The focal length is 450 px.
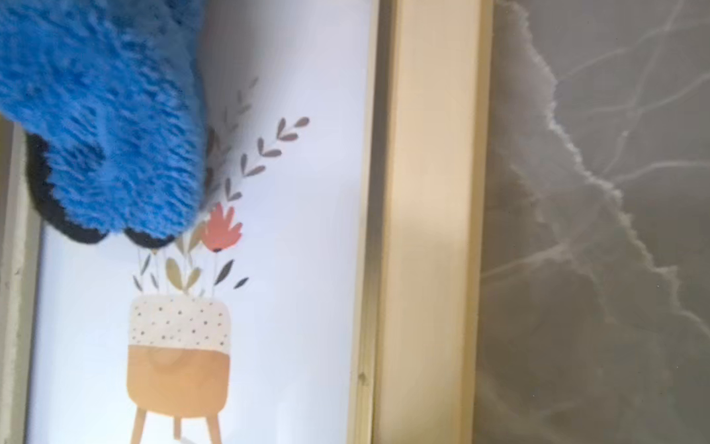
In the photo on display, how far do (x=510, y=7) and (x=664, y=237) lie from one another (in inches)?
2.21

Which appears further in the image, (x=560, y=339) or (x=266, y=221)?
(x=266, y=221)

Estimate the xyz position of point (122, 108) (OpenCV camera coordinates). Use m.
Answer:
(-0.046, -0.021, 0.095)

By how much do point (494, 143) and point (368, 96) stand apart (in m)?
0.029

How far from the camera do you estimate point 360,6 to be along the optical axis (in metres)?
0.108

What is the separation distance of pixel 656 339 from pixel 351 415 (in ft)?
0.209

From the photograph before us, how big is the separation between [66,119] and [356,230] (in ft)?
0.209

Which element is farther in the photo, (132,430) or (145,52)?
(132,430)

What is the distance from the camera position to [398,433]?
86mm

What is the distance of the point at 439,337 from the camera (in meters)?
0.087

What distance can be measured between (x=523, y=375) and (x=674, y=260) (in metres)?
0.037

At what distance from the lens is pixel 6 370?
0.130 meters

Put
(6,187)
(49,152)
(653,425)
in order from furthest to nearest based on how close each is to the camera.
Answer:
(6,187)
(49,152)
(653,425)

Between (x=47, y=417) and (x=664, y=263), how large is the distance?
0.529 ft

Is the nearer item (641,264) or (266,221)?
(641,264)

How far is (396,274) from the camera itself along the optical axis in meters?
0.091

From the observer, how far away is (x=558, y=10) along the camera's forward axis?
0.096 m

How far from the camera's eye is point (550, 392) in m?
0.090

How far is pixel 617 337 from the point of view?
0.087 m

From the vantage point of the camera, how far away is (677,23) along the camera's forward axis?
89 millimetres

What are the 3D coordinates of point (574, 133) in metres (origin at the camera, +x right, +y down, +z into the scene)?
(0.047, -0.017, 0.093)

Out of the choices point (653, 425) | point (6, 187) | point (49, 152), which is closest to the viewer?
point (653, 425)

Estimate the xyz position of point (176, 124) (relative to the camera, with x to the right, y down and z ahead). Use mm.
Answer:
(-37, -19, 97)
